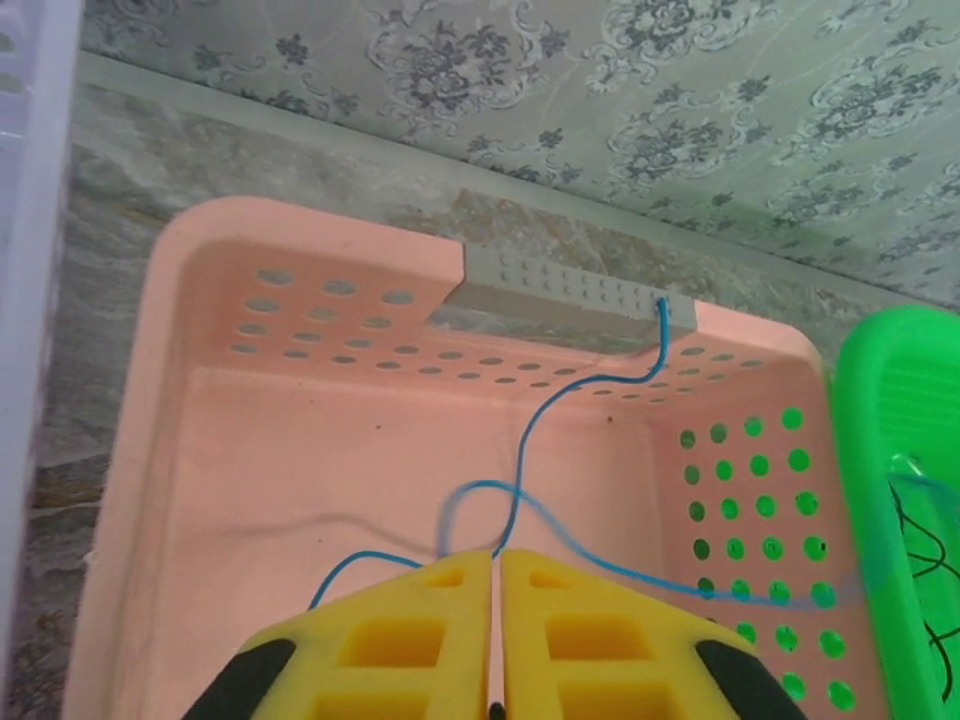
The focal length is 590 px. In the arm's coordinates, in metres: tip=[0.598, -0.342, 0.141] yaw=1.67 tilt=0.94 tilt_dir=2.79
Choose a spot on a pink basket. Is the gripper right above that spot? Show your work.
Pink basket: at (287, 225)
Where the gripper would land: (316, 585)
Error right in the image: about -0.035 m
Error up in the image: about 0.070 m
Image right, in the arm's axes = (cos(yaw), sin(yaw)) = (cos(1.67), sin(1.67)) = (-0.099, 0.995)
Image up, in the arm's axes = (-sin(yaw), cos(yaw)) = (-0.995, -0.099)
Move = error right * image right + error up * image up = -0.035 * (-0.099, 0.995) + 0.070 * (-0.995, -0.099) = (-0.066, -0.042) m
Goal = tip + move = (0.598, -0.342) + (-0.066, -0.042) = (0.532, -0.384) m
Length of the move = sqrt((-0.066)^2 + (-0.042)^2) = 0.078 m
Lined up (within 0.02 m)? 0.078 >= 0.02, so no
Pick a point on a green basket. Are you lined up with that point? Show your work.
Green basket: at (863, 422)
Where the gripper would land: (316, 585)
Error right in the image: about 0.141 m
Error up in the image: about 0.048 m
Image right, in the arm's axes = (cos(yaw), sin(yaw)) = (cos(1.67), sin(1.67)) = (-0.099, 0.995)
Image up, in the arm's axes = (-sin(yaw), cos(yaw)) = (-0.995, -0.099)
Move = error right * image right + error up * image up = 0.141 * (-0.099, 0.995) + 0.048 * (-0.995, -0.099) = (-0.062, 0.136) m
Goal = tip + move = (0.598, -0.342) + (-0.062, 0.136) = (0.536, -0.206) m
Length of the move = sqrt((-0.062)^2 + 0.136^2) = 0.149 m
Lined up (within 0.02 m)? 0.149 >= 0.02, so no
